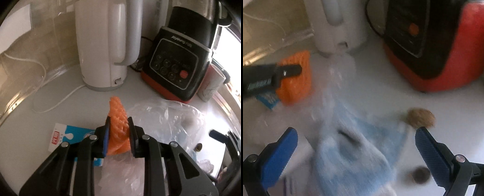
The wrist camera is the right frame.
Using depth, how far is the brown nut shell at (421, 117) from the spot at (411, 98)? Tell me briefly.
About 6 cm.
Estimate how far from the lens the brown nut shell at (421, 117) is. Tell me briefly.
Approximately 18 cm.
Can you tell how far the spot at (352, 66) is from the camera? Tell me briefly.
Looks like 30 cm.
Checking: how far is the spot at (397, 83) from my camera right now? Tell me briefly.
I'd estimate 25 cm.
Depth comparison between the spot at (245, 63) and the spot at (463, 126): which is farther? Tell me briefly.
The spot at (245, 63) is deeper.
